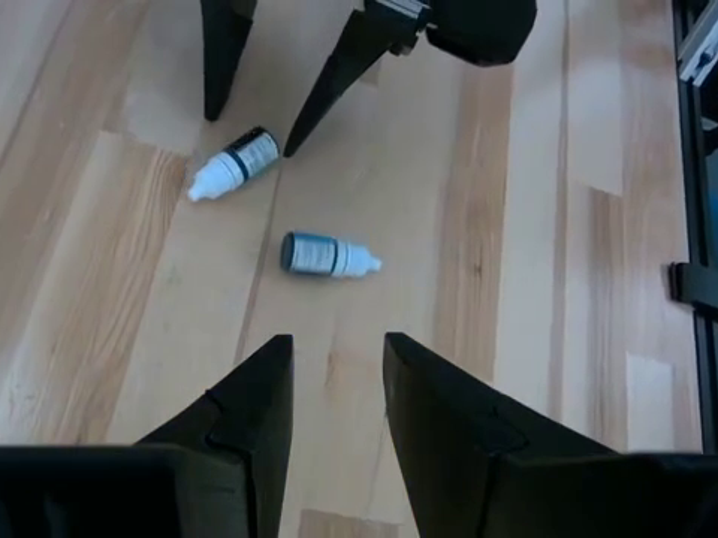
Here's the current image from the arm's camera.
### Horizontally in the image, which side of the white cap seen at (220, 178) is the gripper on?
right

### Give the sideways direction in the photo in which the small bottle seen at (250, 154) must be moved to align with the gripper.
right

